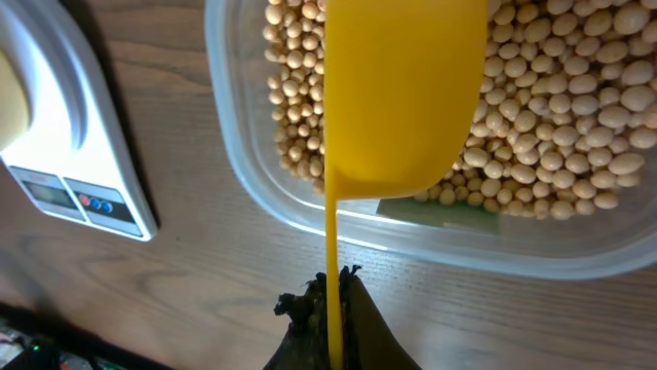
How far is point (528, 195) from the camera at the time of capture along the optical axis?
0.410 ft

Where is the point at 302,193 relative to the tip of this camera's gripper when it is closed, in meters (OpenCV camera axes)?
(-0.010, -0.030, 0.055)

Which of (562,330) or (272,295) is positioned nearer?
(562,330)

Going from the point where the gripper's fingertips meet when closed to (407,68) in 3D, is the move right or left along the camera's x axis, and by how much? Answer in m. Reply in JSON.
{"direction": "right", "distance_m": 0.020}

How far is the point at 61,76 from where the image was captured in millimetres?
213

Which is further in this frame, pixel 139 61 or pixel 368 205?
pixel 139 61

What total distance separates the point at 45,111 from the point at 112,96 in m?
0.042

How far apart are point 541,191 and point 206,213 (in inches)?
9.27

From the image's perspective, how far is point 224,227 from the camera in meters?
0.276

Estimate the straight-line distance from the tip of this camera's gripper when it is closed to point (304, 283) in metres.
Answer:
0.185

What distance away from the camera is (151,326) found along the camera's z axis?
16.23 inches

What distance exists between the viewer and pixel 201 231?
0.946 ft

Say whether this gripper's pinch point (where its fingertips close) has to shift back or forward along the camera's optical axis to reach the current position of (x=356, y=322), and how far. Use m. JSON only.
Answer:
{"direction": "back", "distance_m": 0.028}

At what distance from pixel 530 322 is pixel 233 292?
9.53 inches

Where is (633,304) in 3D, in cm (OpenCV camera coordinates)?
(17.3, 6.8, 18.5)

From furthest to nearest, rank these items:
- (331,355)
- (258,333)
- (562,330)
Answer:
(258,333)
(562,330)
(331,355)

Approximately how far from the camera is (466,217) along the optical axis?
13.3cm

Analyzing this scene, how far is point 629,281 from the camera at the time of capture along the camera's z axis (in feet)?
0.590

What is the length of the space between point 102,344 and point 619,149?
0.640m

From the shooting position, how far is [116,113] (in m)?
0.257

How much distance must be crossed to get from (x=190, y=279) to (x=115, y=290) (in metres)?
0.144

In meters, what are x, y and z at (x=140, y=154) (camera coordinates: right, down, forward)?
(-0.151, -0.023, 0.269)

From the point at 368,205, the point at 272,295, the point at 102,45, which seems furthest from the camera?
the point at 272,295

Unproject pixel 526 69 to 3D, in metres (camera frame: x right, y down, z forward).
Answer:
(0.070, -0.040, 0.116)

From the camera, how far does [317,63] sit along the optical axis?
0.136 metres

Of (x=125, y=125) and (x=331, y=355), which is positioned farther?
(x=125, y=125)

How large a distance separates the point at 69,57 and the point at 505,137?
260 mm
